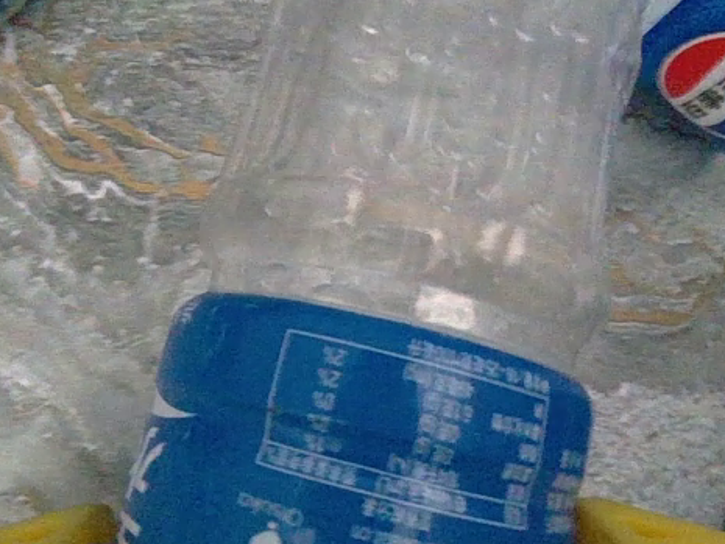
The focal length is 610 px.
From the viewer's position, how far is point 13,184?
11.6cm

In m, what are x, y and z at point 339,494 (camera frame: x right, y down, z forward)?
(-0.003, 0.024, 0.064)

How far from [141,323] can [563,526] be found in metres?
0.08

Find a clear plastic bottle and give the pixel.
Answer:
(413, 214)

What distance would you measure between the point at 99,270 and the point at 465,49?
0.259 ft

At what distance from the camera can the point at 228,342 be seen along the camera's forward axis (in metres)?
0.07

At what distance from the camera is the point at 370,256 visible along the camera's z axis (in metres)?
0.08

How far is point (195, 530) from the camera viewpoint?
0.07 metres

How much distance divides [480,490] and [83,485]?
0.08 meters

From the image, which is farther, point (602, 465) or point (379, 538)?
point (602, 465)

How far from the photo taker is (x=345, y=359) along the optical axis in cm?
6.8

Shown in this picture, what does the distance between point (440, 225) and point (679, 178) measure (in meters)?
0.11

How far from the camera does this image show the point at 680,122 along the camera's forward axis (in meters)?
0.15

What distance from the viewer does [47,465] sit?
10.8 cm

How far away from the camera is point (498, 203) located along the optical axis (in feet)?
0.27

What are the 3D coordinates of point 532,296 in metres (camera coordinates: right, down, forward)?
(0.022, 0.003, 0.080)

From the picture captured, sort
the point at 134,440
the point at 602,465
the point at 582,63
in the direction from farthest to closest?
the point at 602,465 > the point at 134,440 > the point at 582,63

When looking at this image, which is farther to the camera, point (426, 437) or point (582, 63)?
point (582, 63)
